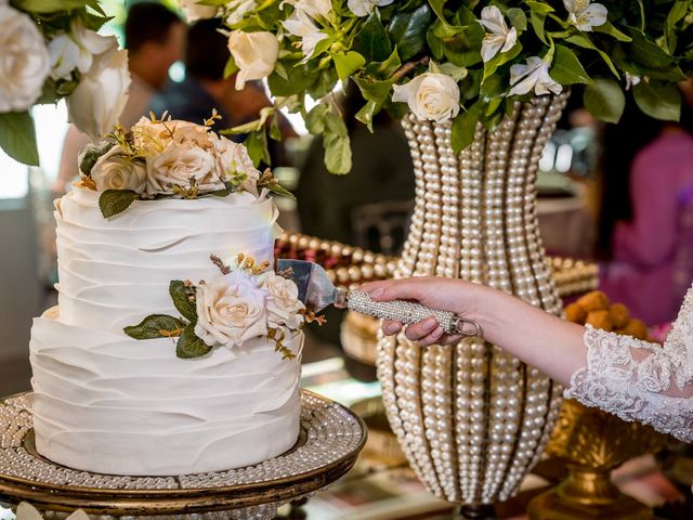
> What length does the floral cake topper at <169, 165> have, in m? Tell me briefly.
Around 0.17 meters long.
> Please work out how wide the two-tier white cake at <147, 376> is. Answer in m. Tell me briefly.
The two-tier white cake at <147, 376>: about 0.24 meters.
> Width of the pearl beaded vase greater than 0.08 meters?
Yes
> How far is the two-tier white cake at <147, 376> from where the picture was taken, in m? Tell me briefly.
Somewhere near 1.35 meters.
